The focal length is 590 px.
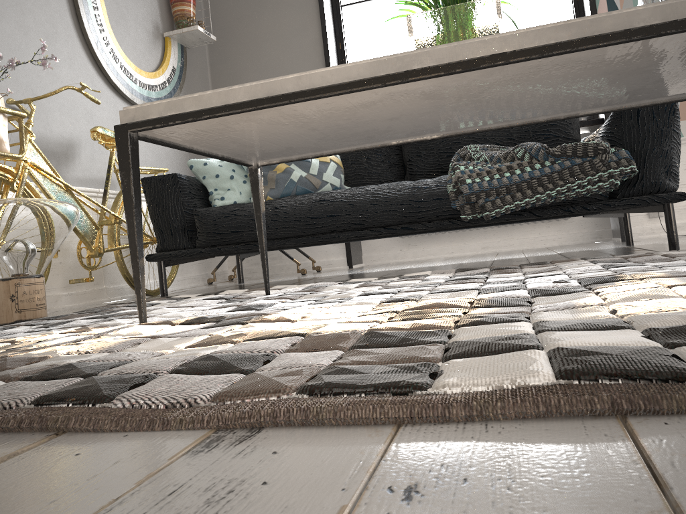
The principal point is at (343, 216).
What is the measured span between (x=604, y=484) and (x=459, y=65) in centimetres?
91

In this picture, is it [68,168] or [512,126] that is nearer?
[512,126]

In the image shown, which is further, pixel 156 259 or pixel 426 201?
pixel 156 259

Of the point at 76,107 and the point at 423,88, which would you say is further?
the point at 76,107

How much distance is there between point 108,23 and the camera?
3365 mm

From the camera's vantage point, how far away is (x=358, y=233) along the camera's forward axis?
2461 millimetres

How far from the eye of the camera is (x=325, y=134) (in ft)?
5.32

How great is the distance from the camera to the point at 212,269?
4.24 meters

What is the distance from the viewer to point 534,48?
1.07 metres

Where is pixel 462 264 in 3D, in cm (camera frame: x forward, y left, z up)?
(301, -61, -24)

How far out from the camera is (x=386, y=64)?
45.6 inches

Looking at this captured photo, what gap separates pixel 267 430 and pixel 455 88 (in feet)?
3.18

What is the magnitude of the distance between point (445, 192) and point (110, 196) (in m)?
1.88

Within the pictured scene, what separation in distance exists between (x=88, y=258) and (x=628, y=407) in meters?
2.77

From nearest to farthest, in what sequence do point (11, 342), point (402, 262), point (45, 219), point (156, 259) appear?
point (11, 342), point (45, 219), point (156, 259), point (402, 262)

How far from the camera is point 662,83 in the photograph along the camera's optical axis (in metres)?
1.45

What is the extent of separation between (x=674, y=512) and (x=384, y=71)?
38.4 inches

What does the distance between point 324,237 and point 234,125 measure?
1157mm

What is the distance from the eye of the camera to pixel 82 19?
10.3 ft

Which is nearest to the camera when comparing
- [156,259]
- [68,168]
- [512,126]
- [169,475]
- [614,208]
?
[169,475]

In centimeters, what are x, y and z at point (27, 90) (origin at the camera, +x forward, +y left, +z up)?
(277, 147, 59)

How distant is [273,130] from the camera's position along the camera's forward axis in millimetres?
1505

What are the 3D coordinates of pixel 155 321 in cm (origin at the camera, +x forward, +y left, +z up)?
(132, 42, -23)
